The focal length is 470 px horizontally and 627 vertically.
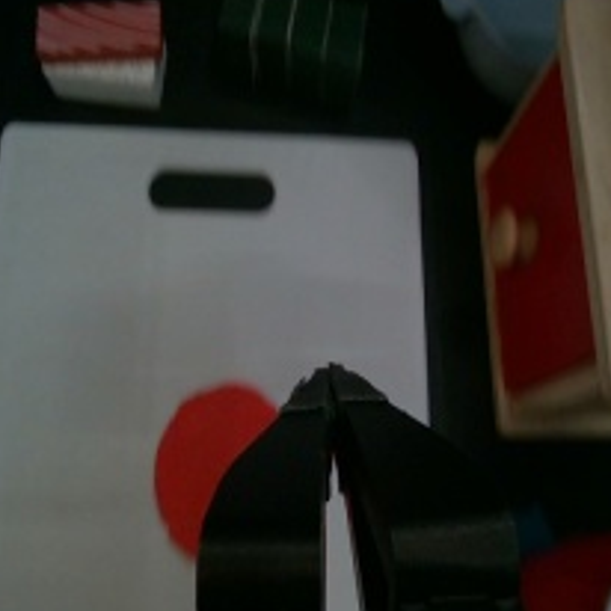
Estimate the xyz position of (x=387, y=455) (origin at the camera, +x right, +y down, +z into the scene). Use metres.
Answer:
(0.016, 0.022, 0.089)

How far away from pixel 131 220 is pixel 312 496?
25.3 centimetres

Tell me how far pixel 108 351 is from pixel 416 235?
200 mm

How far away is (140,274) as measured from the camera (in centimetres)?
28.8

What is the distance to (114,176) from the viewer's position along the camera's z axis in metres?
0.30

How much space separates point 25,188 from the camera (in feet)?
0.97

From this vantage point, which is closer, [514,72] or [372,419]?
[372,419]

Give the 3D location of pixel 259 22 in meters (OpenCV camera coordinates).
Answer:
(-0.028, -0.129, 0.287)

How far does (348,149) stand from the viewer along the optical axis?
312 mm

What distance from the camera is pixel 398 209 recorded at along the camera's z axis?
12.06 inches

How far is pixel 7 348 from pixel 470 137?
1.019ft

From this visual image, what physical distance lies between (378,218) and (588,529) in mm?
185

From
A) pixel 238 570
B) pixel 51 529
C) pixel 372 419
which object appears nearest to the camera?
pixel 238 570

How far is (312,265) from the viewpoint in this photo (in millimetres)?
295

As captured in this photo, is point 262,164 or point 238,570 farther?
point 262,164

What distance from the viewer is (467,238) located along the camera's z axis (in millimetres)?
301

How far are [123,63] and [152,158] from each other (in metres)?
0.04

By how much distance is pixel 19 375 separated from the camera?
270 mm

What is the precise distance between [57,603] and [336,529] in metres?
0.15

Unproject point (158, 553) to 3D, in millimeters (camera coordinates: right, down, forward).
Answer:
(-81, 102, 250)

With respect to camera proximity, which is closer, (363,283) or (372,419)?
(372,419)

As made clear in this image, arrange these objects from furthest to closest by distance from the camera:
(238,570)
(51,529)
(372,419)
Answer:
1. (51,529)
2. (372,419)
3. (238,570)

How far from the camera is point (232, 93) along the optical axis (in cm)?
31.7
